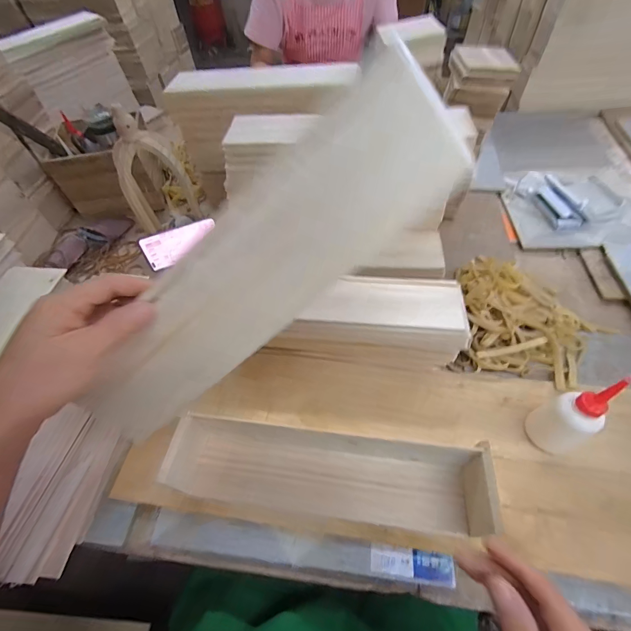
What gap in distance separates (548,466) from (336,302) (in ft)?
1.243

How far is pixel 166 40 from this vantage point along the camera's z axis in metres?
1.524

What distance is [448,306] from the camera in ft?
1.571

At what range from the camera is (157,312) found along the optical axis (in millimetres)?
259

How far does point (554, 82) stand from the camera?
100.2 cm

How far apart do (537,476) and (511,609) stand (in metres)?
0.296

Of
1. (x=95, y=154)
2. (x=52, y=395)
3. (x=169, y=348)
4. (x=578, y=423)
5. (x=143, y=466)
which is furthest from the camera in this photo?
(x=95, y=154)

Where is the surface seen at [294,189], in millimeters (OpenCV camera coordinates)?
(-15, -87, 223)

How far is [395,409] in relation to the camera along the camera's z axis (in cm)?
52.2

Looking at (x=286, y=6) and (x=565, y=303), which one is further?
(x=286, y=6)

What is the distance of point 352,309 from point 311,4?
1044 mm

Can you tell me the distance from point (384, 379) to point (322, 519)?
0.751 ft

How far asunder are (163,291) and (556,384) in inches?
23.60

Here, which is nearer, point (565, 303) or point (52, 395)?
point (52, 395)

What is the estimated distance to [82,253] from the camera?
783 millimetres

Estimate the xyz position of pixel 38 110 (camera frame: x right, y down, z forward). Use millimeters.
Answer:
(-660, -489, 776)

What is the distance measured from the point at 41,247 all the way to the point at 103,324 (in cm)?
77.5

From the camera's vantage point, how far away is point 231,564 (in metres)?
0.436

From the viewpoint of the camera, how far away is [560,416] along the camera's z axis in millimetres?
429

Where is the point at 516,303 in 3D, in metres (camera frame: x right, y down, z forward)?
(0.356, -0.021, 0.577)

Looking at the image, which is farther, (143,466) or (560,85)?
(560,85)

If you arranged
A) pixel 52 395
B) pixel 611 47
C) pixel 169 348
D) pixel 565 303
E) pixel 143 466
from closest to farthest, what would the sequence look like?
pixel 52 395 → pixel 169 348 → pixel 143 466 → pixel 565 303 → pixel 611 47

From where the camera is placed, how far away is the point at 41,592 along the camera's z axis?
79.8 cm
